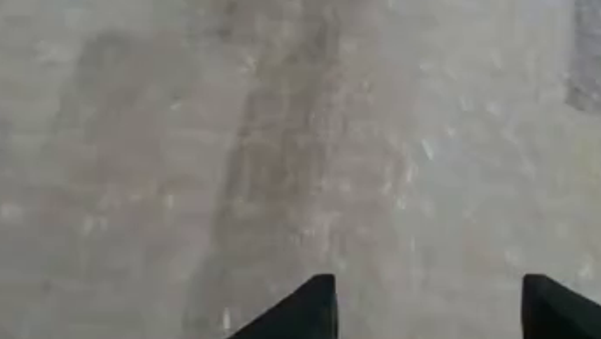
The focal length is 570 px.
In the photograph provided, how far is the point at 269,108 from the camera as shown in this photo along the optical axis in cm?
15.4

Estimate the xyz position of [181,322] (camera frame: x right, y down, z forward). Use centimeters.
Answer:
(-2.6, 3.5, 13.1)

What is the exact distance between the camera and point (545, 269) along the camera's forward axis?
141 mm

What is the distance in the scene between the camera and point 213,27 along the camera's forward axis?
0.535 ft

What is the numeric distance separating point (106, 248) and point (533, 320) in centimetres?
9.5

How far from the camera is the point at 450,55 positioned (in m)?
0.17

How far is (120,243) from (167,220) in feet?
0.04

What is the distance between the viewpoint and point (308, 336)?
7.8 cm

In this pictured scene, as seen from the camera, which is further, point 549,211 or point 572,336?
point 549,211

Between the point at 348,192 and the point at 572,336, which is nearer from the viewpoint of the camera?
the point at 572,336

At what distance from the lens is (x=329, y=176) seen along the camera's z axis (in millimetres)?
148

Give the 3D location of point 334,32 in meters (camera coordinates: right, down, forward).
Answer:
(0.010, -0.039, 0.165)

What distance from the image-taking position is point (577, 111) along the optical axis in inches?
6.33

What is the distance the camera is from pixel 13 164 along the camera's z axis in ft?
0.47

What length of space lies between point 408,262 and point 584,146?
65 millimetres

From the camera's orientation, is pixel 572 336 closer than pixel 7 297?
Yes

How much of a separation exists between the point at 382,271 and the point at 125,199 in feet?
0.21

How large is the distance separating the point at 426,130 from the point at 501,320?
0.06 meters

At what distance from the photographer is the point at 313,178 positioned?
147 millimetres

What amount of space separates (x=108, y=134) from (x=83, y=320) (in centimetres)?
4.5

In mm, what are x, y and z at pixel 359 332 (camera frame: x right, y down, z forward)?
(14, 39, 132)
